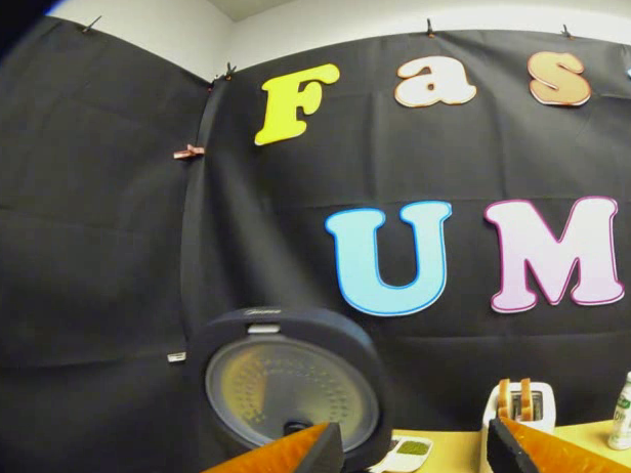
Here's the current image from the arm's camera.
Q: quick check: the point at column 183, row 164 or the point at column 456, row 136 closer to cam?
A: the point at column 456, row 136
Q: Looking at this photo, is the point at column 514, row 211 or the point at column 235, row 440 farther from where the picture was taken?
A: the point at column 514, row 211
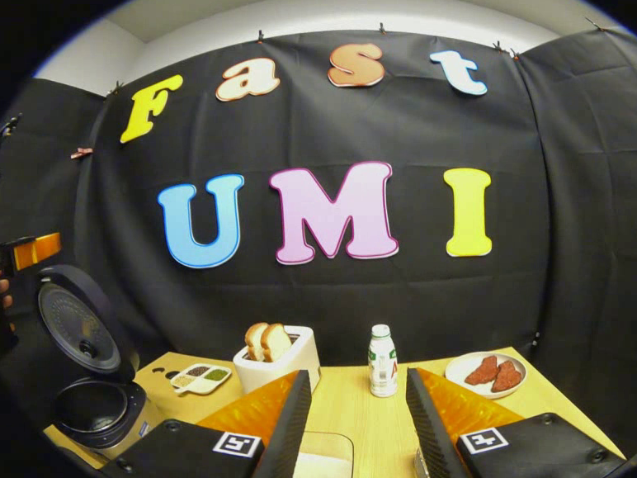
Q: quick check: the point at column 191, row 305 or the toaster at column 276, row 360 closer to cam?
A: the toaster at column 276, row 360
Q: Looking at this photo, is the point at column 538, row 216 or the small bottle at column 383, row 372 farther from where the picture was taken?
A: the point at column 538, row 216
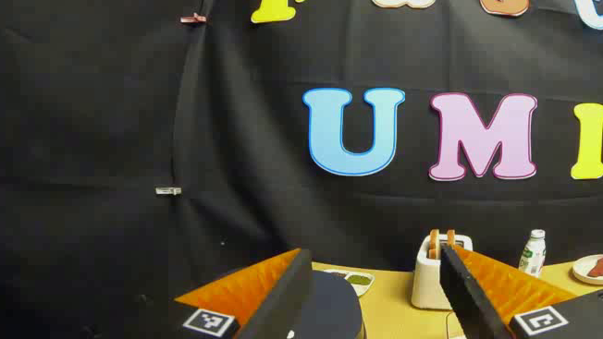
Q: quick check: the point at column 172, row 87 or the point at column 357, row 44 closer to cam?
A: the point at column 357, row 44
Q: Looking at this photo, is the point at column 510, row 190 or the point at column 243, row 171 farther from where the picture was taken?
A: the point at column 243, row 171
